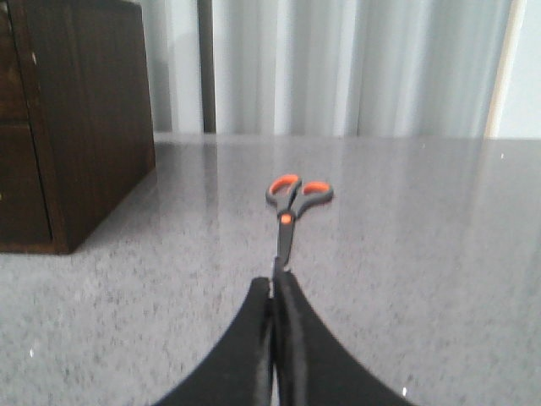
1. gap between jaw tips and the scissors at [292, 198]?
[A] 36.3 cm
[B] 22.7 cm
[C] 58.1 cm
[A] 36.3 cm
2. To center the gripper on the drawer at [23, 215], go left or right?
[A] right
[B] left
[B] left
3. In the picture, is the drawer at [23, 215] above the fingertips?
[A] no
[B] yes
[B] yes
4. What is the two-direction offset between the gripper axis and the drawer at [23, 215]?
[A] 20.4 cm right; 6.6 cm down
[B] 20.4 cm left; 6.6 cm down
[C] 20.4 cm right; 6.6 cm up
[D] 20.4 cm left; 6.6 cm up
[B] 20.4 cm left; 6.6 cm down
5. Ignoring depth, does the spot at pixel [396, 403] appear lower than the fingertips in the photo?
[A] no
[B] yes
[B] yes
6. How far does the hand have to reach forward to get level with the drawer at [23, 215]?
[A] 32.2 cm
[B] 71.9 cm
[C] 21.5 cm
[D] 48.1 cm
[C] 21.5 cm
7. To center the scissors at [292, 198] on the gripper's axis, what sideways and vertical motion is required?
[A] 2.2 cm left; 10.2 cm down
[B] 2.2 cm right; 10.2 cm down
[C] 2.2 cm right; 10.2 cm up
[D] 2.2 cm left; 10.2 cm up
[B] 2.2 cm right; 10.2 cm down
